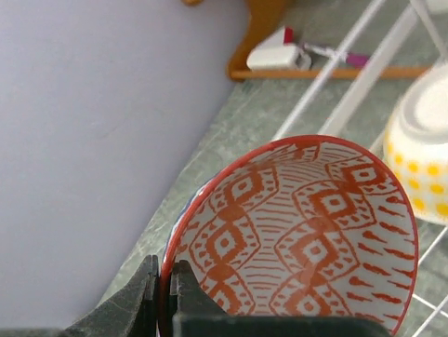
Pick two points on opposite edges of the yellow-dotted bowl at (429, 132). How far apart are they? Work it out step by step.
Actual size ≈ 9.7 cm
Opposite edges: (428, 72), (428, 221)
Apparent size = 221 − 72 = 149 px
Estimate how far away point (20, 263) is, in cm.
65.2
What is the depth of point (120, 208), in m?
0.68
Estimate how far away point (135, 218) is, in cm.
70.1
